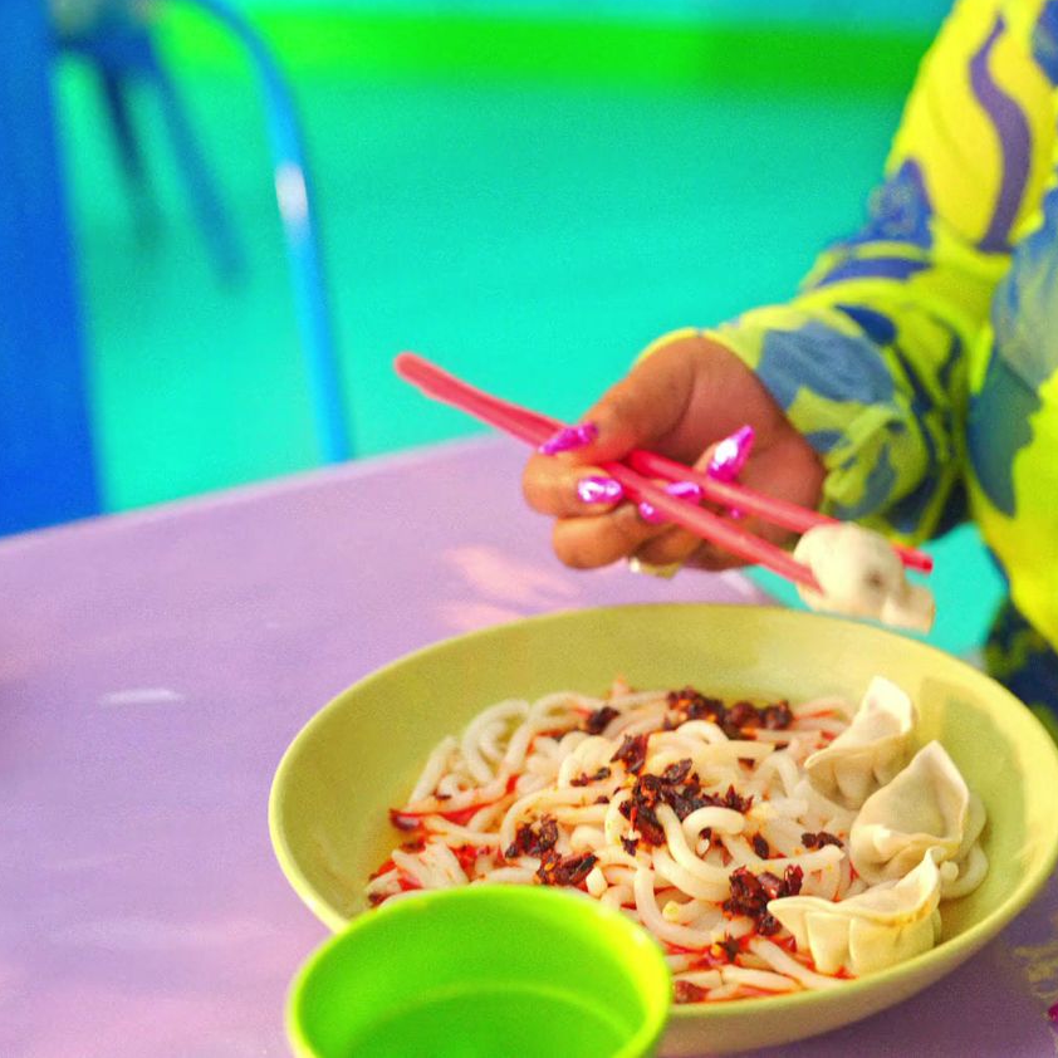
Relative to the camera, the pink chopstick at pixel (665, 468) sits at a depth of 821mm.
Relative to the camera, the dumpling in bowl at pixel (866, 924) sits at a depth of 630mm.
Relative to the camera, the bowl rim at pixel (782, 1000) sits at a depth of 600mm.
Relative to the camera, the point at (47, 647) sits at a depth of 826mm.
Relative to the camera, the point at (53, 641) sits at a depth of 830mm.
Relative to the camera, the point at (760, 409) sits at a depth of 887mm.
